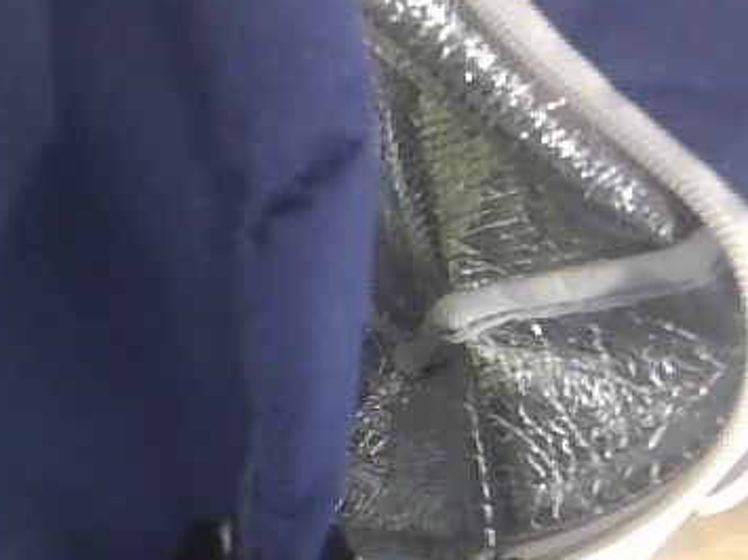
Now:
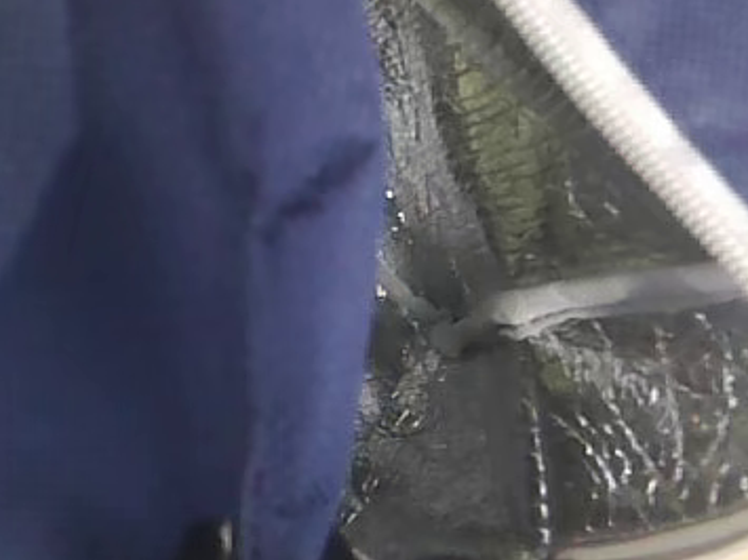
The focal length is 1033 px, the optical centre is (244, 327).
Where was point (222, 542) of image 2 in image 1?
on the gripper
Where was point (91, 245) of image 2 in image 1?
[52, 247]
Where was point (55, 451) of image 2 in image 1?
[14, 451]
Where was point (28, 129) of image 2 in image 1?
out of view
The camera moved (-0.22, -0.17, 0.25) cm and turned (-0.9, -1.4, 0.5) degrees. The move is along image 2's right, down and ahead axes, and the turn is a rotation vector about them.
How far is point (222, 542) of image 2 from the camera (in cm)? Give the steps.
In image 1: it moves with the camera, so can't triangulate
Depth ≈ 10.9 cm
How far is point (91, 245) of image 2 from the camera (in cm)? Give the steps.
In image 1: (52, 247)
Lens distortion: small
Corrected for the turn = (52, 247) rotated by (0.9, 1.4, -0.5) degrees = (77, 233)
Disparity in x = 77 - 91 = -14 px
Pixels from centre = 77 - 244 = -167 px
Depth = (focal length * move right - pixels from centre * move ahead) / disparity = (1033 * (-0.22) - (-167) * 0.25) / (-14) = (-227.26 - (-41.75)) / (-14) = -185.51 / (-14) = 13.3 cm
